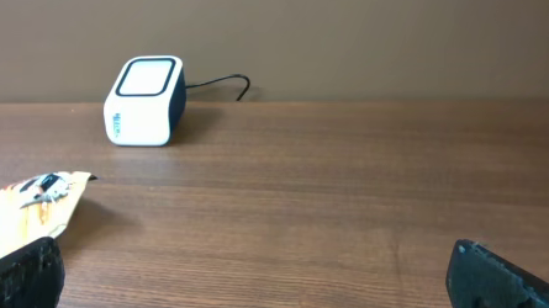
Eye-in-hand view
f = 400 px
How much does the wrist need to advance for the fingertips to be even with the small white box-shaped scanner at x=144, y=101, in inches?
15.7 inches

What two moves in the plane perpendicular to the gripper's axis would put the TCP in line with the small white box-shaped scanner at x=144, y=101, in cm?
14.4 centimetres left, then 13.1 centimetres down

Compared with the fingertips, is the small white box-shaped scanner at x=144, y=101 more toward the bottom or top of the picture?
top

